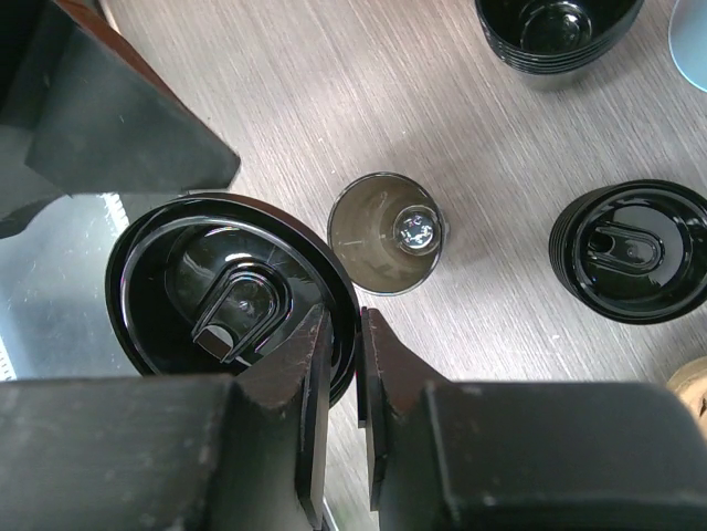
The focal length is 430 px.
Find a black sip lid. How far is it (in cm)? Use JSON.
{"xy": [217, 276], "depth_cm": 15.6}
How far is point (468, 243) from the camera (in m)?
0.38
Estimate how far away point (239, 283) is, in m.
0.15
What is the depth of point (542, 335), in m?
0.36
